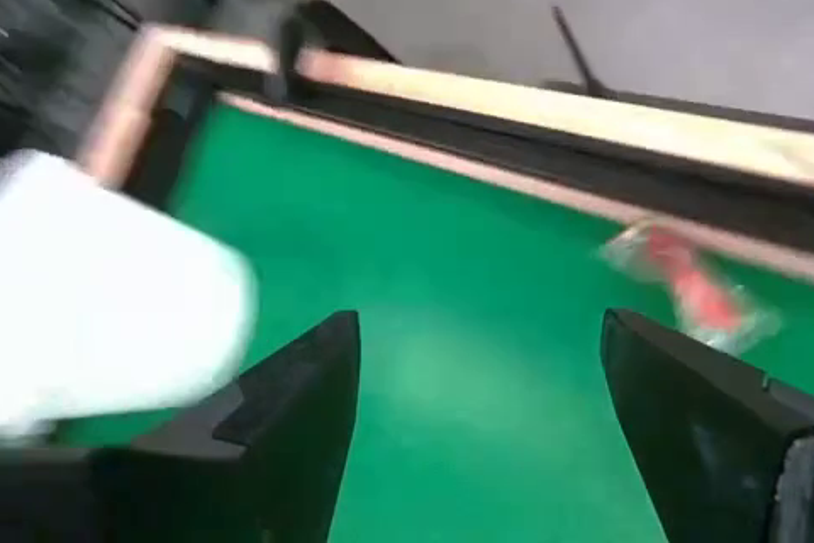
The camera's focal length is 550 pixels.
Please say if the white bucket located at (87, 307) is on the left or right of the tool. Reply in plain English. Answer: Left!
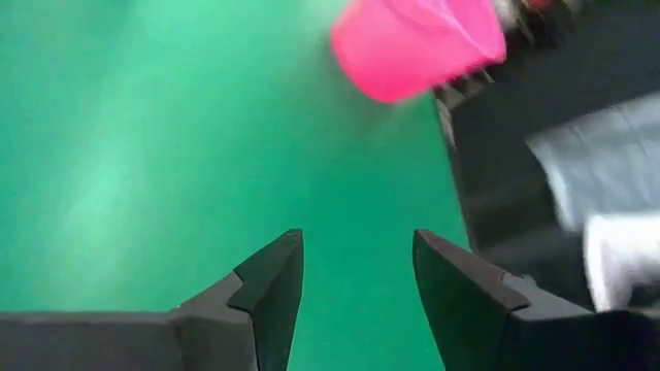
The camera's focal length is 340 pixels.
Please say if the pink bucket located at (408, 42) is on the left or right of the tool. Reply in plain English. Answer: Right!
